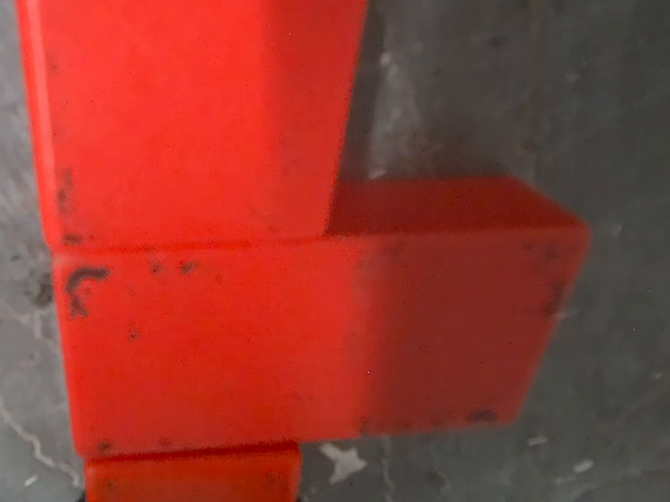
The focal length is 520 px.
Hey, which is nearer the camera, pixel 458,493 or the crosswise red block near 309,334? crosswise red block near 309,334
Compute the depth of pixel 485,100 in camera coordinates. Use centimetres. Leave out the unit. 7.6
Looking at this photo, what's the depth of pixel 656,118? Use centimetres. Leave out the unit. 8.7
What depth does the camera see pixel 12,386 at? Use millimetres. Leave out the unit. 73
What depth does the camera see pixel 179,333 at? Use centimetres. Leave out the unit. 5.8
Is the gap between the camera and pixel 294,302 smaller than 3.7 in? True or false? true
